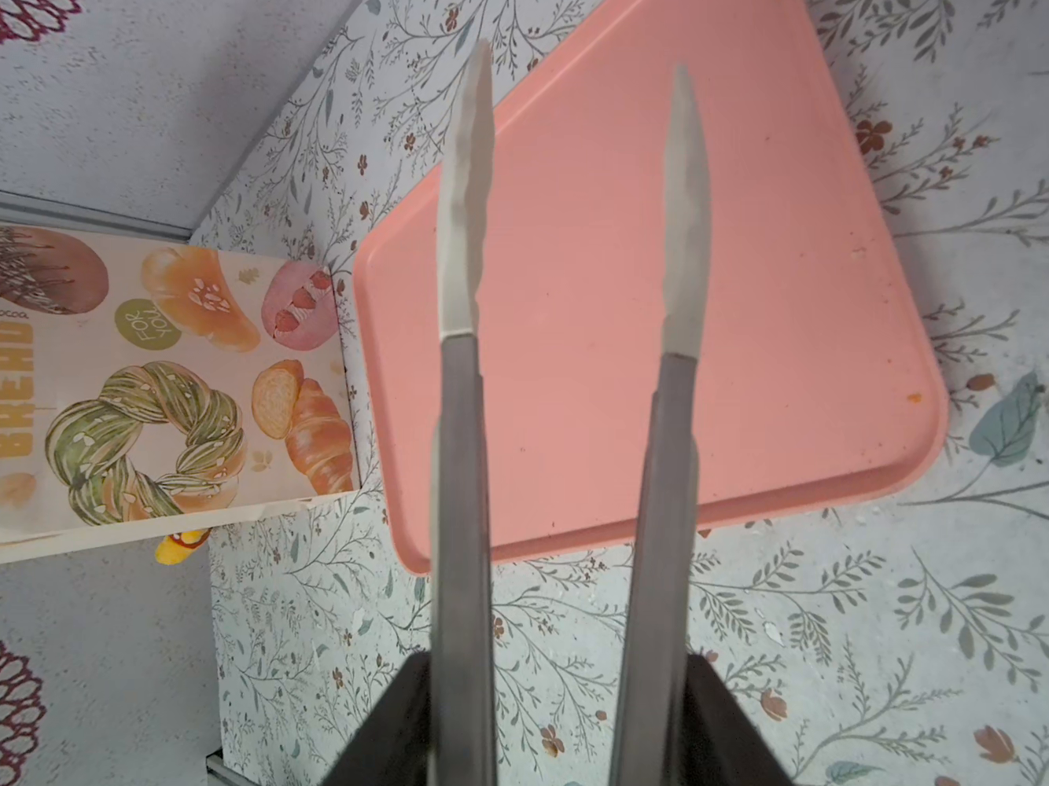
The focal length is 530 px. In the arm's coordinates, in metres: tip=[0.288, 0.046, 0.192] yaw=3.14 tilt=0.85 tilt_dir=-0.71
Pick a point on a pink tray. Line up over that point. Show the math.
Pink tray: at (818, 391)
Going straight down, the gripper lands at: (553, 684)
Gap right in the image ≈ 0.000 m
Gap up in the image ≈ 0.053 m
Image right, in the arm's axes = (cos(yaw), sin(yaw)) = (cos(3.14), sin(3.14)) = (-1.000, 0.002)
Image up, in the arm's axes = (-sin(yaw), cos(yaw)) = (-0.002, -1.000)
Move = gap right × image right + gap up × image up = 0.000 × (-1.000, 0.002) + 0.053 × (-0.002, -1.000) = (0.000, -0.053) m
New position = tip + move = (0.288, 0.046) + (0.000, -0.053) = (0.288, -0.007) m
Length of the move = √(0.000² + (-0.053)²) = 0.053 m
Lined up before moving (within 0.02 m)? 0.053 ≥ 0.02, so no
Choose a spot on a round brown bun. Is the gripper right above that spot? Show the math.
Round brown bun: at (42, 269)
Going straight down, the gripper lands at: (553, 684)
Gap right in the image ≈ -0.416 m
Gap up in the image ≈ 0.133 m
Image right, in the arm's axes = (cos(yaw), sin(yaw)) = (cos(3.14), sin(3.14)) = (-1.000, 0.002)
Image up, in the arm's axes = (-sin(yaw), cos(yaw)) = (-0.002, -1.000)
Move = gap right × image right + gap up × image up = -0.416 × (-1.000, 0.002) + 0.133 × (-0.002, -1.000) = (0.416, -0.134) m
New position = tip + move = (0.288, 0.046) + (0.416, -0.134) = (0.704, -0.088) m
Length of the move = √(0.416² + (-0.134)²) = 0.437 m
Lined up (within 0.02 m)? 0.437 ≥ 0.02, so no
